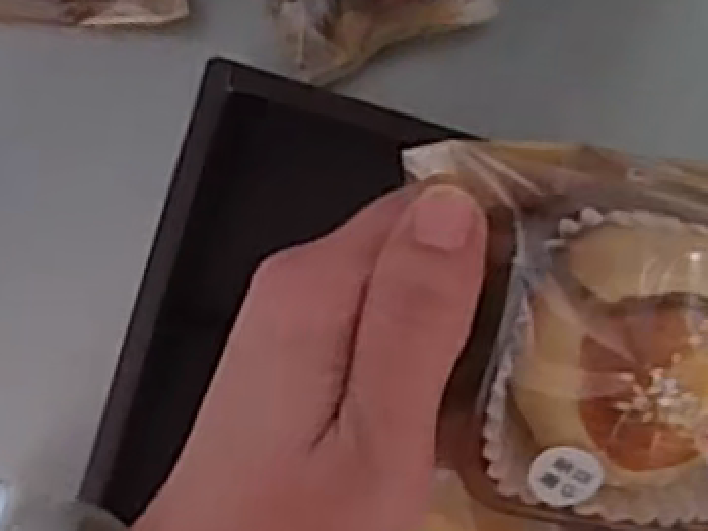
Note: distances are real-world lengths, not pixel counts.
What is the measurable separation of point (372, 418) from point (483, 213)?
0.05 meters

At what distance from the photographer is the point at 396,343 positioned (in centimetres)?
22.0

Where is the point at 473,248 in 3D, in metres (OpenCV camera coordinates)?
(0.024, -0.003, 0.225)

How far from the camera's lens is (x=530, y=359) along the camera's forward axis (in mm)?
226

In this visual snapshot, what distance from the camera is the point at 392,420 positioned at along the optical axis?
217mm

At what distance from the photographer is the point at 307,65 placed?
42.0 centimetres

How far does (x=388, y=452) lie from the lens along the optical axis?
0.22 m

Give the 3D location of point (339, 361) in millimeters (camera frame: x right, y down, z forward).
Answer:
(-2, 19, 222)

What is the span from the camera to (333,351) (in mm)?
222

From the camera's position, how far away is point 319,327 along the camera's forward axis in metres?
0.22

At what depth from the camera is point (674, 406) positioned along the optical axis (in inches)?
8.62

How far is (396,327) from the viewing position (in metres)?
0.22

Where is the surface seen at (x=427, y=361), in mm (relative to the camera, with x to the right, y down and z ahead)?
(14, 19, 220)
